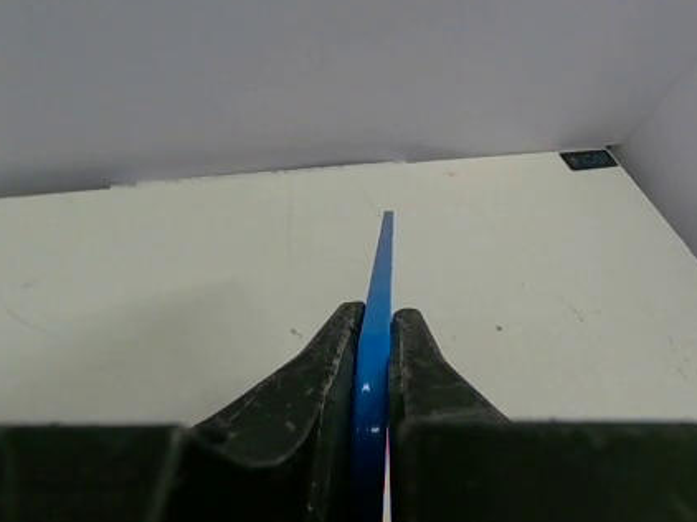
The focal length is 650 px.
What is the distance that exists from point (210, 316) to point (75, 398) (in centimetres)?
11.4

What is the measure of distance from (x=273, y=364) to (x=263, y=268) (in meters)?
0.092

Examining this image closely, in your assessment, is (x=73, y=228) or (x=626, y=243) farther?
(x=626, y=243)

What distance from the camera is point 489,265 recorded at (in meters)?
0.670

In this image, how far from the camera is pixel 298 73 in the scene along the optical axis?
552mm

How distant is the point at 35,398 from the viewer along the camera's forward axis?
435 millimetres

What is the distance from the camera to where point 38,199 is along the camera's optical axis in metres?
0.526

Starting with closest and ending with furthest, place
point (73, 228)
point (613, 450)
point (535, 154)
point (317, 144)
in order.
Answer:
point (613, 450) → point (73, 228) → point (317, 144) → point (535, 154)

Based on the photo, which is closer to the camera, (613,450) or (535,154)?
(613,450)

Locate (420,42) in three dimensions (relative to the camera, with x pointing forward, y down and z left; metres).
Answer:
(0.581, -0.199, -0.066)

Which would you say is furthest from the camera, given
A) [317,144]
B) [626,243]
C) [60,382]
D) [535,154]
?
[535,154]

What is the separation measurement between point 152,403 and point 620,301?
1.685 feet

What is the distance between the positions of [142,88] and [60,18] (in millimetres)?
84

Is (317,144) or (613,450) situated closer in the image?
(613,450)

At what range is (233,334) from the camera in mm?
515

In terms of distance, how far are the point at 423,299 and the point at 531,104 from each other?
0.302 m

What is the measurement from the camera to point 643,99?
86.6cm

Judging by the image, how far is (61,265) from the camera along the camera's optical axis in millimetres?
499

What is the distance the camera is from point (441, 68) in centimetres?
62.6

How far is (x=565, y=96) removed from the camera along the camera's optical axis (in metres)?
0.766

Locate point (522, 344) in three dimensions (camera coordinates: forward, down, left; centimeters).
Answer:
(61.8, 8.1, -16.9)

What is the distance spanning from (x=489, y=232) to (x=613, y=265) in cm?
17.2

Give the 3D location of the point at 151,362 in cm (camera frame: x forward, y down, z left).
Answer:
(47.7, 7.2, 14.0)
